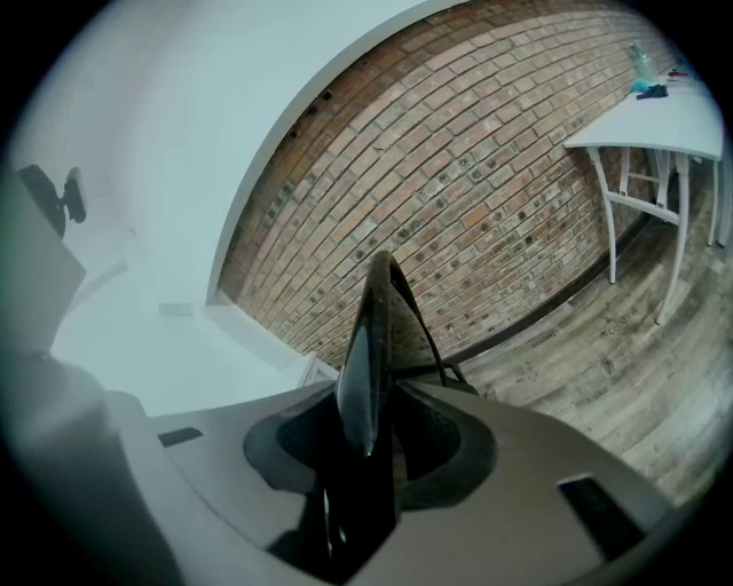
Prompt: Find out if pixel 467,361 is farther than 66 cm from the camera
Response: Yes

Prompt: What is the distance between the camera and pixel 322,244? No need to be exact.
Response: 71 cm

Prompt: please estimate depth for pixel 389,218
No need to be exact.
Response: 61 cm

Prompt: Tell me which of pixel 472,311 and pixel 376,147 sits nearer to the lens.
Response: Pixel 376,147

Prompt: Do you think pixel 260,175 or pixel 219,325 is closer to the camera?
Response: Pixel 260,175

